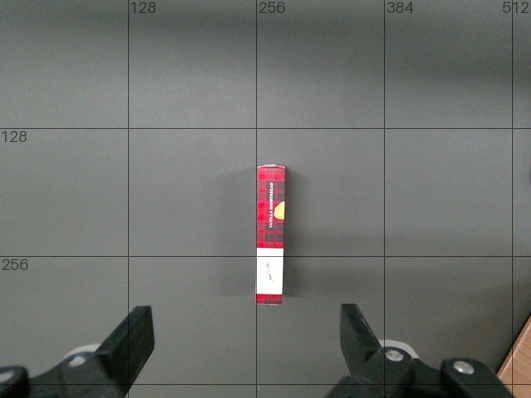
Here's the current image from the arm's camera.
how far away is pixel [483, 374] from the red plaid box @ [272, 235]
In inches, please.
16.3 in

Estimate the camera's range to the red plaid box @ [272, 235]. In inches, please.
19.6 in

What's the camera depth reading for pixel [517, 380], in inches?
23.3 in

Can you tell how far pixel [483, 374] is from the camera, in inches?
3.5 in

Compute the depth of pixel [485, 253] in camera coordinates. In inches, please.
22.5 in

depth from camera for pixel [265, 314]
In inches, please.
23.5 in

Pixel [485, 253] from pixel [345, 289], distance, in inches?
10.0 in

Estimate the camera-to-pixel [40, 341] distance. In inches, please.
24.2 in

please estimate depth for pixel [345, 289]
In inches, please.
23.0 in

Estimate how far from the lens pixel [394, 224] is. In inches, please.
22.2 in

